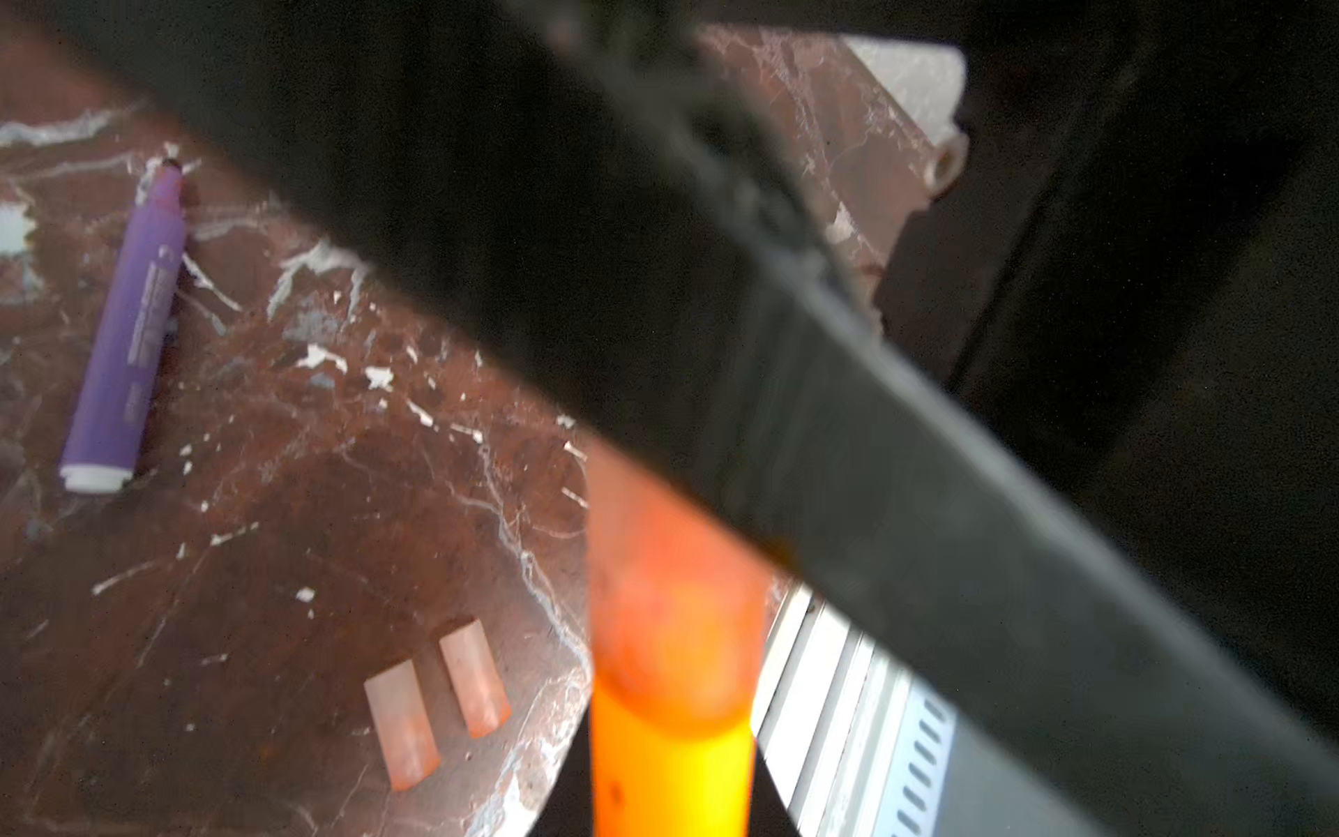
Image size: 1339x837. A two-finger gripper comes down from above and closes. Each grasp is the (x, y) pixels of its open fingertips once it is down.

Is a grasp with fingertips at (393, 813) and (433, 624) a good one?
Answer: No

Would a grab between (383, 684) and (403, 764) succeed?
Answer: No

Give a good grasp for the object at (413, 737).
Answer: [[370, 631], [439, 813]]

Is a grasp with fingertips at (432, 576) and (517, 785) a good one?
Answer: Yes

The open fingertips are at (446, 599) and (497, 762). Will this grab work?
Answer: Yes

